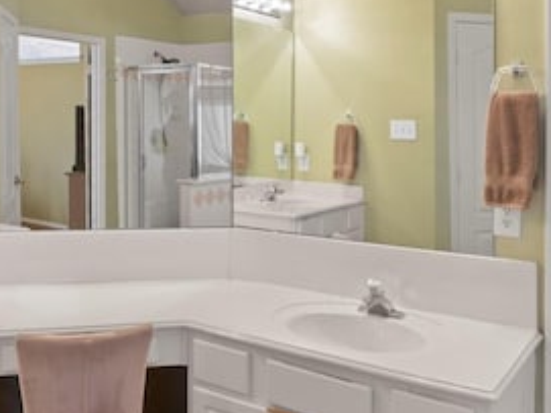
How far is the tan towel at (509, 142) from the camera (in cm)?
204.9
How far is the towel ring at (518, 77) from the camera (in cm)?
210.0
